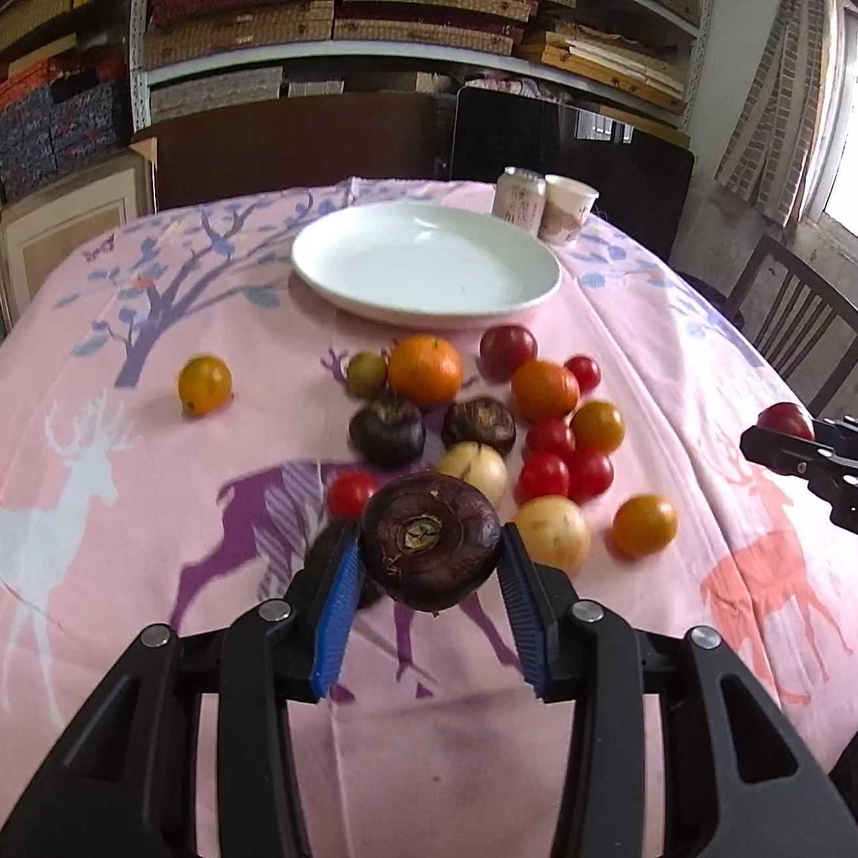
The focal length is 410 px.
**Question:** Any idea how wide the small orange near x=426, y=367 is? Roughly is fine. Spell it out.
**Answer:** forty-six millimetres

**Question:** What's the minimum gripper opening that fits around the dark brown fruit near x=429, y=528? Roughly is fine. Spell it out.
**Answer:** thirty-nine millimetres

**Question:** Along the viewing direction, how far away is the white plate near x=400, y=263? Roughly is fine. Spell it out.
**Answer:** three hundred seventy-nine millimetres

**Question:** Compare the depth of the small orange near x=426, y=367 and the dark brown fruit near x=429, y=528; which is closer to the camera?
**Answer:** the dark brown fruit

